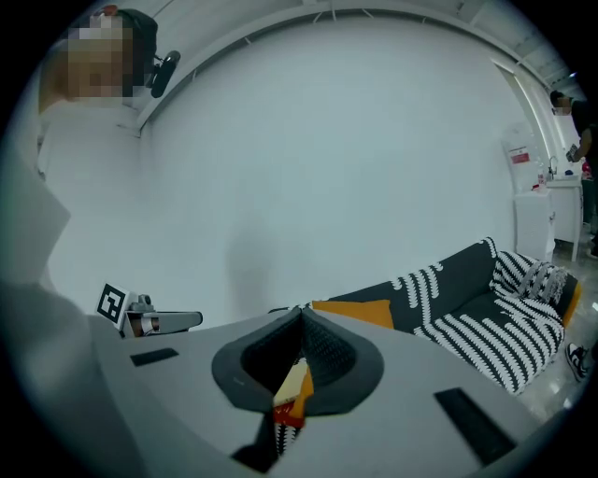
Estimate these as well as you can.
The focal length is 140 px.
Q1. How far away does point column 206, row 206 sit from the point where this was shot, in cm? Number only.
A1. 82.0

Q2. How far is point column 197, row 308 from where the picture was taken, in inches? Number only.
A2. 37.9

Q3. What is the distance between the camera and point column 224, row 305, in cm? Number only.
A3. 88.4

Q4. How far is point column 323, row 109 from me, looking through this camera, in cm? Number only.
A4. 63.1

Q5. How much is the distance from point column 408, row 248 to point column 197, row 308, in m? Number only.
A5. 1.575

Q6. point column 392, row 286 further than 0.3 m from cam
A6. yes

